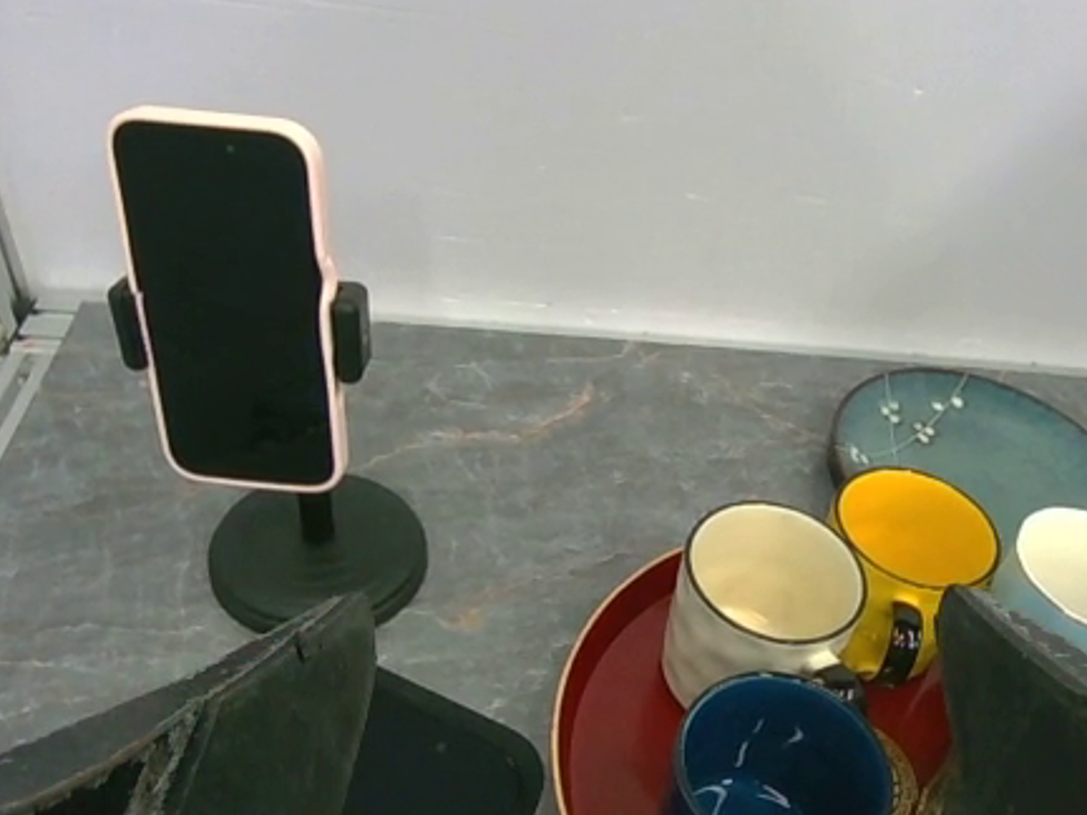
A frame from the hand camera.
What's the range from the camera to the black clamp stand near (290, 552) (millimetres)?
514 mm

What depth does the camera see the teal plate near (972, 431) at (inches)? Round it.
28 in

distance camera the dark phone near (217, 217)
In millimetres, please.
356 mm

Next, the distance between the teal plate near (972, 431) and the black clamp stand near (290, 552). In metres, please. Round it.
0.47 m

